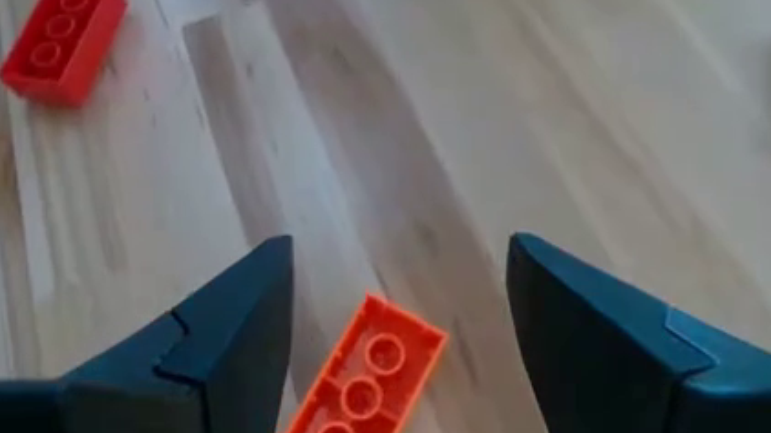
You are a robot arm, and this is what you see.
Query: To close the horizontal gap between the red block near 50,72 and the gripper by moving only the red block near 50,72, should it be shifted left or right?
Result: Right.
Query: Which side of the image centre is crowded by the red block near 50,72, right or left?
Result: Left.
